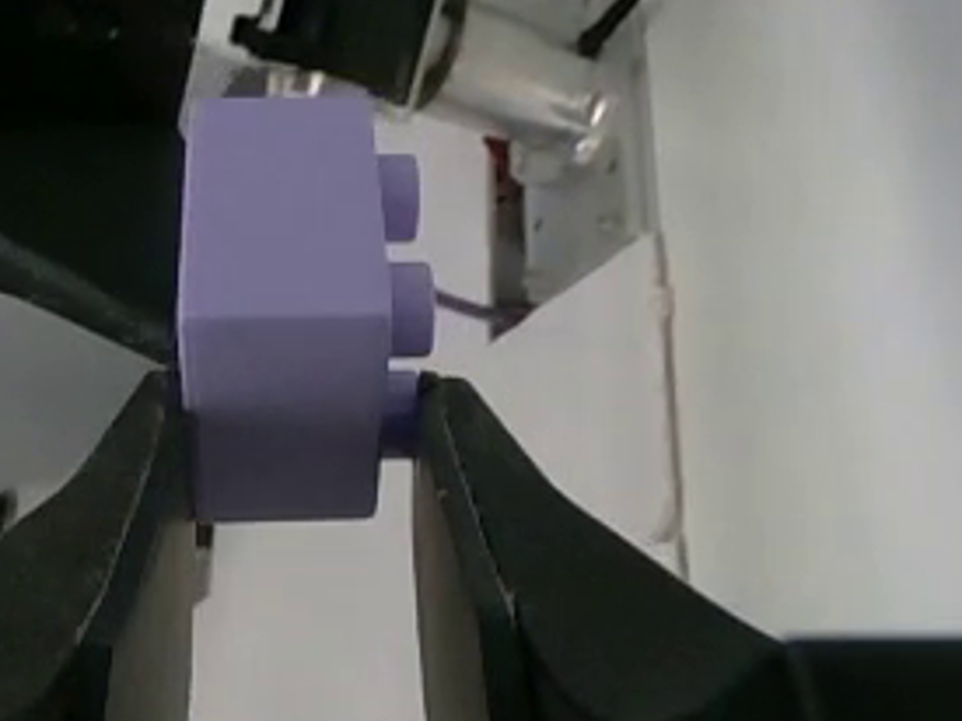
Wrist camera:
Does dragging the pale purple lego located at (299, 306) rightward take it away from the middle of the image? No
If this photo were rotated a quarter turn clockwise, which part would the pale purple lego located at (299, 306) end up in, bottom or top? Top
